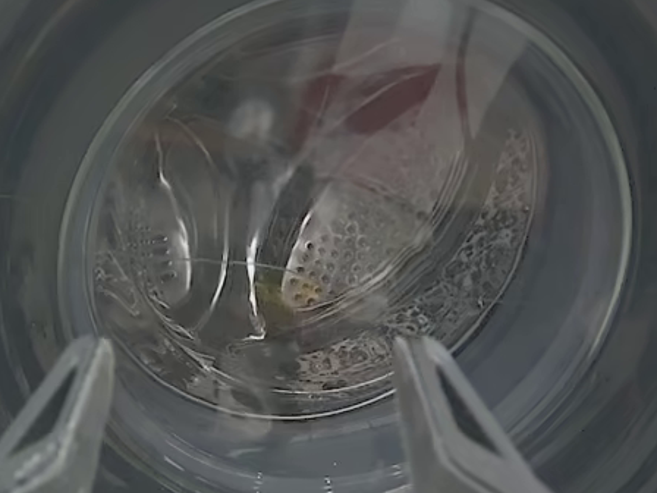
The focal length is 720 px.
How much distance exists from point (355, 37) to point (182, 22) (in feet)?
0.270

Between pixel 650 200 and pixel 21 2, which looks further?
pixel 650 200

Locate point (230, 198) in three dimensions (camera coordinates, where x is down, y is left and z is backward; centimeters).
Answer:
(-2.5, 5.0, -37.6)

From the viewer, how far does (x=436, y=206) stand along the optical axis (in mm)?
410

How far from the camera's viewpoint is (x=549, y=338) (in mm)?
439

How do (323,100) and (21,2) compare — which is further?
(323,100)

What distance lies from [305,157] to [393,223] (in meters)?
0.066

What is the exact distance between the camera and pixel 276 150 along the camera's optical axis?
0.370 m

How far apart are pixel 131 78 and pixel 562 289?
0.270m

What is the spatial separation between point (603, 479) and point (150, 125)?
334 mm

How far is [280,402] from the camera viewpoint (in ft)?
1.416

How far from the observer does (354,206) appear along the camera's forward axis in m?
0.399

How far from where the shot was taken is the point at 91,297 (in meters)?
0.353

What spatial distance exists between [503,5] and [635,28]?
0.057 m

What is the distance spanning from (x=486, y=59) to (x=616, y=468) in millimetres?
255

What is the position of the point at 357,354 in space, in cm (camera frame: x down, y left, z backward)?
(6.6, -1.8, -43.8)

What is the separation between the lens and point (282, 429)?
432 mm

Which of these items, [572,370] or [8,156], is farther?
[572,370]

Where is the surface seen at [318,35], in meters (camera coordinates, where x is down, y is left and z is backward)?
(-0.094, 0.005, -0.335)

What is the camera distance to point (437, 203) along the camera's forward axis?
0.409m

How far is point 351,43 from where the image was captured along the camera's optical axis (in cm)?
34.2
